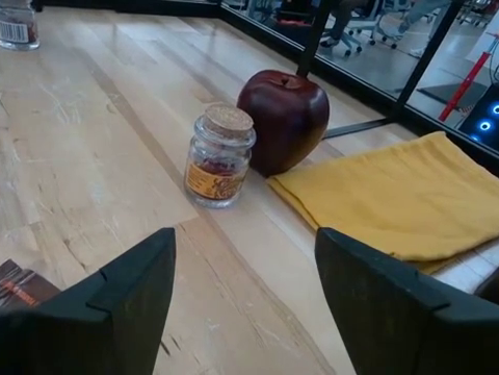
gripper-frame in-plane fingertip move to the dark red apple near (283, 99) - right by 32 millimeters, up by 30 millimeters
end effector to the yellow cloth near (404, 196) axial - 160 millimeters
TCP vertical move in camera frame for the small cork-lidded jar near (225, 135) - up
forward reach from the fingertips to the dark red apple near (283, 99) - 135 millimeters
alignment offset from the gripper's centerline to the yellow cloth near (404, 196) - right by 142 millimeters, down by 50 millimeters
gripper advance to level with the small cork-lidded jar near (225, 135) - 105 millimeters
